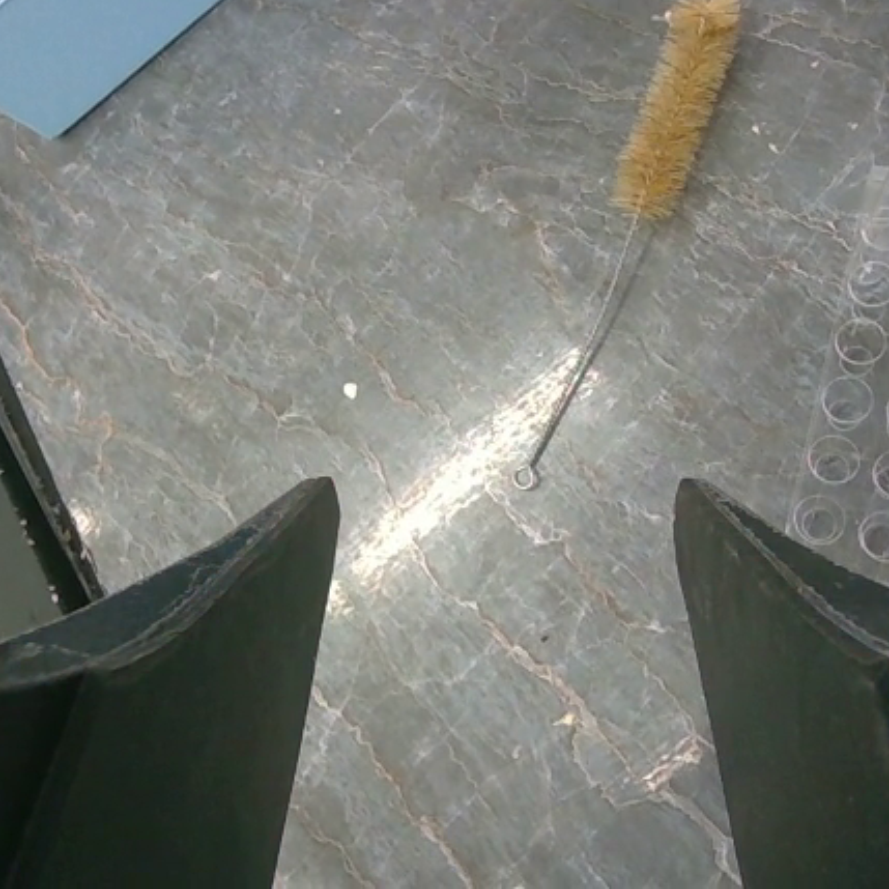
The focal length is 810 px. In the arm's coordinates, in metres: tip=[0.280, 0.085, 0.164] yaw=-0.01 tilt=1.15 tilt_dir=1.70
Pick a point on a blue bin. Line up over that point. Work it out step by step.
Blue bin: at (65, 30)
Where the gripper would land: (638, 558)
Gap right in the image ~ -0.259 m
Gap up in the image ~ 0.254 m
Image right, in the arm's axes = (cos(yaw), sin(yaw)) = (cos(-0.01), sin(-0.01)) = (1.000, -0.010)
Image up, in the arm's axes = (-sin(yaw), cos(yaw)) = (0.010, 1.000)
Move = gap right * image right + gap up * image up = -0.259 * (1.000, -0.010) + 0.254 * (0.010, 1.000) = (-0.256, 0.257) m
Target = tip + move = (0.280, 0.085) + (-0.256, 0.257) = (0.024, 0.342) m
Distance to move = sqrt((-0.256)**2 + 0.257**2) = 0.363 m
Lined up before the move (within 0.02 m)? 0.363 >= 0.02, so no
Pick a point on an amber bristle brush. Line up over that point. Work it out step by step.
Amber bristle brush: at (676, 110)
Where the gripper would land: (638, 558)
Gap right in the image ~ 0.025 m
Gap up in the image ~ 0.162 m
Image right, in the arm's axes = (cos(yaw), sin(yaw)) = (cos(-0.01), sin(-0.01)) = (1.000, -0.010)
Image up, in the arm's axes = (-sin(yaw), cos(yaw)) = (0.010, 1.000)
Move = gap right * image right + gap up * image up = 0.025 * (1.000, -0.010) + 0.162 * (0.010, 1.000) = (0.027, 0.162) m
Target = tip + move = (0.280, 0.085) + (0.027, 0.162) = (0.307, 0.247) m
Distance to move = sqrt(0.027**2 + 0.162**2) = 0.164 m
Lined up before the move (within 0.02 m)? 0.164 >= 0.02, so no
